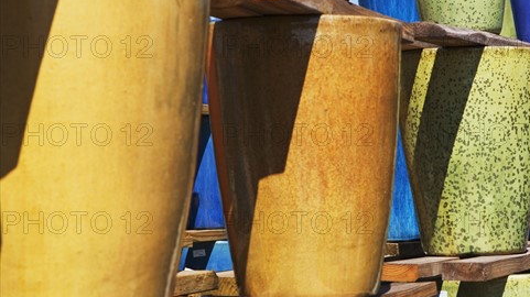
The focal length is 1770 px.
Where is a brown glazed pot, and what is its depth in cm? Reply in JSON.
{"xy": [305, 152], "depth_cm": 381.4}
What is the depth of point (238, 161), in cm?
386.5
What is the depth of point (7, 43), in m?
3.146
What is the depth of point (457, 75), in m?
4.720
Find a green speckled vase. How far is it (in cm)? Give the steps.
Pixel: (473, 145)
Opposite edges: (468, 48), (475, 253)
Apparent span = √((475 − 468)² + (253 − 48)²) = 205 px
Real span ≈ 54.9 cm
Depth = focal length × real span ÷ apparent span = 1770 × 54.9 ÷ 205 = 474.0 cm
